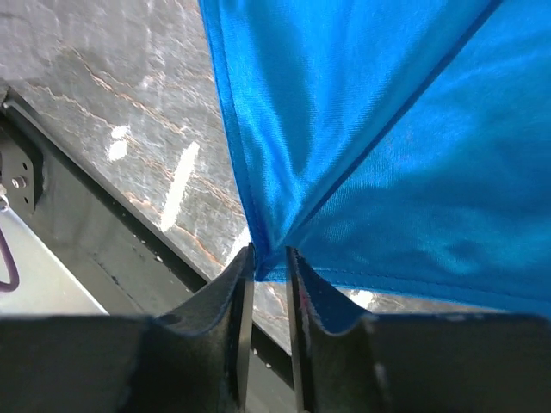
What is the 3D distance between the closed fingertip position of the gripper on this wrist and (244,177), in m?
0.039

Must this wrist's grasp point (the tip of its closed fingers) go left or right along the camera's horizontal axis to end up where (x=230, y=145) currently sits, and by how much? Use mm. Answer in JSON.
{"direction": "left", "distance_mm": 18}

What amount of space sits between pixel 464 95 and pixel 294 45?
0.207ft

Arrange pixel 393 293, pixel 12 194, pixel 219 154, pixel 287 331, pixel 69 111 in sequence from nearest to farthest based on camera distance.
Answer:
pixel 393 293 → pixel 219 154 → pixel 287 331 → pixel 69 111 → pixel 12 194

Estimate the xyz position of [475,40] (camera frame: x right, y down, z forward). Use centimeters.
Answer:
(6.0, -5.0, 9.9)

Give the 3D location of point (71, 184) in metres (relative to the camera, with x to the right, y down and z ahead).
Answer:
(-0.157, -0.018, 0.259)

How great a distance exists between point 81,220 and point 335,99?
9.25 inches

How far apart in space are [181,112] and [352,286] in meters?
0.120

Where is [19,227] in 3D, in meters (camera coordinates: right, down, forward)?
(-0.266, 0.021, 0.348)

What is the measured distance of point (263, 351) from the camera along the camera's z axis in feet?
0.699

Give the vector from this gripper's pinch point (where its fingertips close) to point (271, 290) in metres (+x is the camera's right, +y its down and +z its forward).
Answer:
(0.001, 0.025, 0.037)

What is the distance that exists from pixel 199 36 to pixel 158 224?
0.119 meters

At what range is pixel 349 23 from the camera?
0.115 meters

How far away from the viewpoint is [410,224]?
12.7 centimetres

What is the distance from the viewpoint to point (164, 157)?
0.627 ft

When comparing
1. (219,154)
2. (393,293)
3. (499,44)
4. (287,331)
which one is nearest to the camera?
(499,44)

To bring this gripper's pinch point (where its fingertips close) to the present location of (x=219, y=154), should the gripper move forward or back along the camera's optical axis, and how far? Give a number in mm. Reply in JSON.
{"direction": "forward", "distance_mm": 20}

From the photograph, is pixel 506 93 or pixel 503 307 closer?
pixel 506 93

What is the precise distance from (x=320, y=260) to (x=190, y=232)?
0.090 m

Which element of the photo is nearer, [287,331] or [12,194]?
[287,331]

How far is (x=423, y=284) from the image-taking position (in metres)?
0.134

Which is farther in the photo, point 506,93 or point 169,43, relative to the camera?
point 169,43

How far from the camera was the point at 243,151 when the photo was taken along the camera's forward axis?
158mm

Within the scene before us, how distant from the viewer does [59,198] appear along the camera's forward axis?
27.6 cm

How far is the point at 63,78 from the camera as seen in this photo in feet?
0.705

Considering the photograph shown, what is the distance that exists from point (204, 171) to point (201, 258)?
0.195 feet

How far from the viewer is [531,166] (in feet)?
0.336
